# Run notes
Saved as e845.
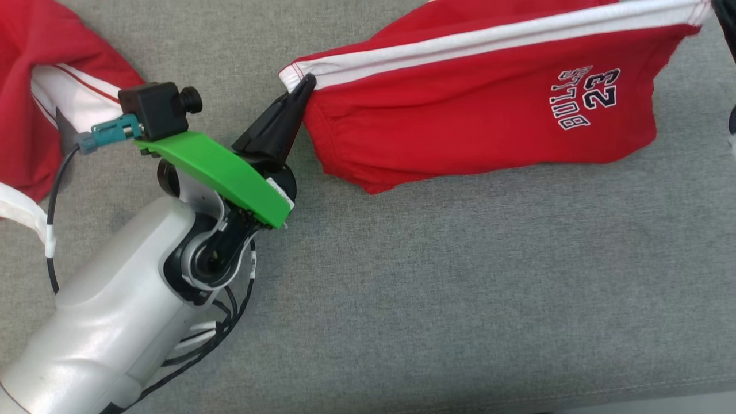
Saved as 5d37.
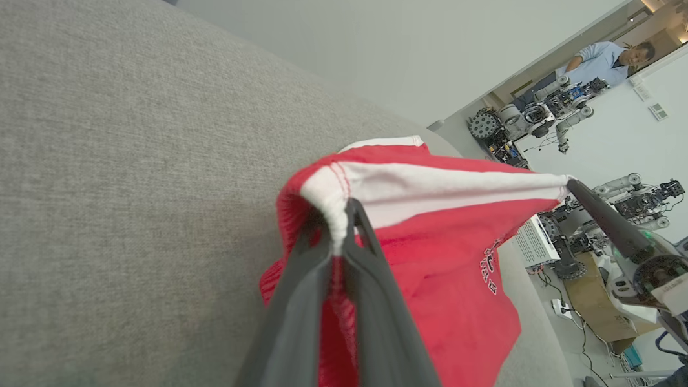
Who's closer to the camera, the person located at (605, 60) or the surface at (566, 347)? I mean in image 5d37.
The surface at (566, 347).
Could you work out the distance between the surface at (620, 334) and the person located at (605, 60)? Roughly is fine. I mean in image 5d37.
2246 mm.
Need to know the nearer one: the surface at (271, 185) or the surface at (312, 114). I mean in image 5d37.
The surface at (271, 185).
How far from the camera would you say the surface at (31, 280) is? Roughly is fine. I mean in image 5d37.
89 mm.
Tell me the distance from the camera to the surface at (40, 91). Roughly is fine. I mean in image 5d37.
115 mm.
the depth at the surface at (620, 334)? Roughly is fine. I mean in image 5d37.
2516 mm.
